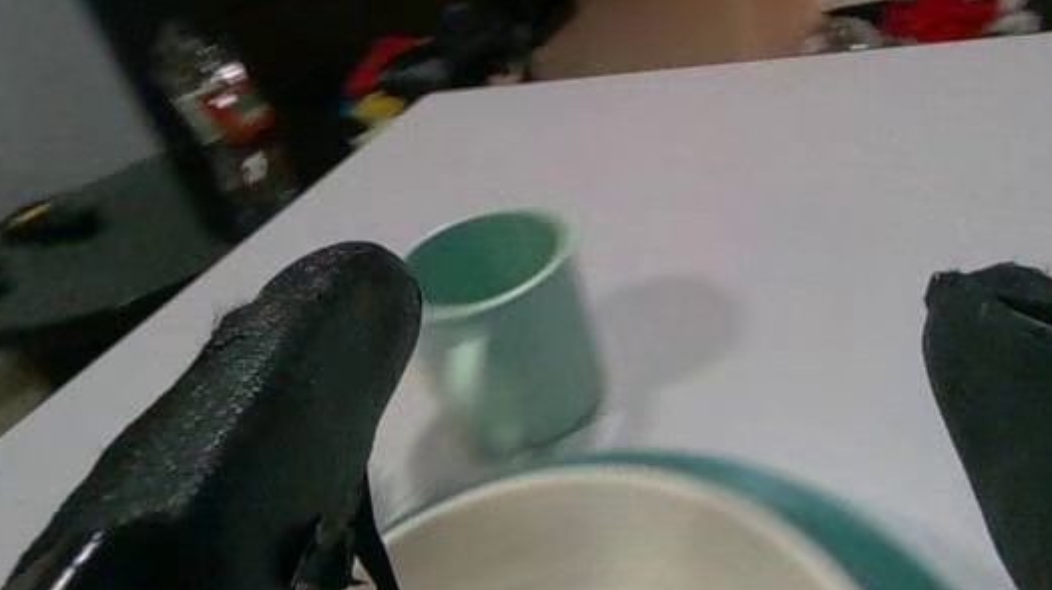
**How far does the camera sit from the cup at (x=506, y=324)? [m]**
0.290m

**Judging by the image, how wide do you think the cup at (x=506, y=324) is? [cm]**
6.2cm

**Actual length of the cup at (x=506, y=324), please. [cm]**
9.8cm

